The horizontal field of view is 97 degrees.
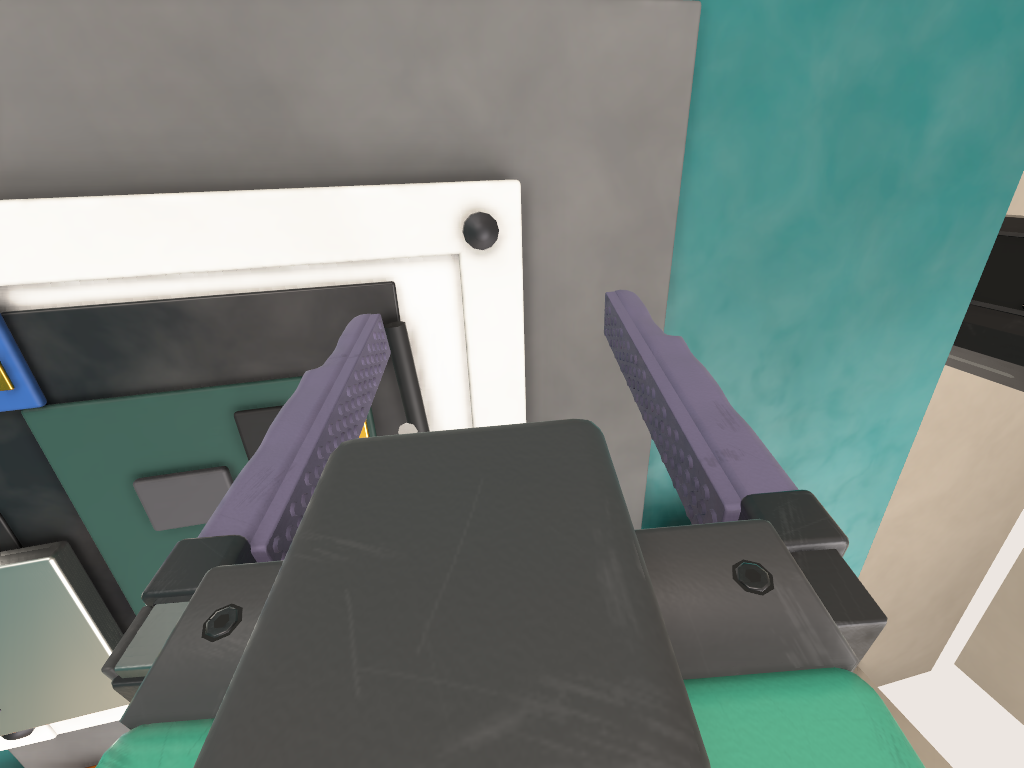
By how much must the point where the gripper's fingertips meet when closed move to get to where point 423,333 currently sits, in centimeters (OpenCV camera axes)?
(-3.7, -0.2, 5.4)

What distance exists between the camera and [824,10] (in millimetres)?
223

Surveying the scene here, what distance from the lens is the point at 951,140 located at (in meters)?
0.27

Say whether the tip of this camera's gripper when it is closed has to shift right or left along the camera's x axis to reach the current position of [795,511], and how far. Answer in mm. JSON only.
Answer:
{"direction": "right", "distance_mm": 53}

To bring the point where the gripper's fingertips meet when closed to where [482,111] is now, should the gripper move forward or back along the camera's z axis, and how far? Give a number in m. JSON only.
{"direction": "forward", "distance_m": 0.032}

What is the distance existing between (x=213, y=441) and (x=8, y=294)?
0.09 metres

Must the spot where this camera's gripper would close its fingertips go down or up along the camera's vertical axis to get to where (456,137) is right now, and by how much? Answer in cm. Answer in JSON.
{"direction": "up", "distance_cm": 8.8}

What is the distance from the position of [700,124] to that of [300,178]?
0.20 meters

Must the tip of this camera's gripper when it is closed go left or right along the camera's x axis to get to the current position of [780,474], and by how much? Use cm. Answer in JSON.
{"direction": "right", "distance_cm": 5.6}

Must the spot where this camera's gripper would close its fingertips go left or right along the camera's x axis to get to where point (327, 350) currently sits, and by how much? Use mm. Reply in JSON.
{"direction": "left", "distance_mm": 80}

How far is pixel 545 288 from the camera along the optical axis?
0.24 meters

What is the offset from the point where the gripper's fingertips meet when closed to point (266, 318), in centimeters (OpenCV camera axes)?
(-10.2, -0.6, 3.1)

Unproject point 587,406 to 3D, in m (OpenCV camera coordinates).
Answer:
(0.046, 0.014, 0.276)

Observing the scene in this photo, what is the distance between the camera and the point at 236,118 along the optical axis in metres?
0.18

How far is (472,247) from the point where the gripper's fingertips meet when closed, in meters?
0.05

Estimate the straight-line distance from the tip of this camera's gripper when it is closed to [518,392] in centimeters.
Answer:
7.9

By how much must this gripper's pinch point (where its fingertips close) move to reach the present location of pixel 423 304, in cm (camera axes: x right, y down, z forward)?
(-3.6, -1.5, 4.8)

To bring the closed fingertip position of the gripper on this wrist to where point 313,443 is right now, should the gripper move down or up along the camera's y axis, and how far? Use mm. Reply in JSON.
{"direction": "down", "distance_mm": 36}

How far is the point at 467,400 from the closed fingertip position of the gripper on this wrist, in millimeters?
83

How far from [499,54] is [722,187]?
0.14m
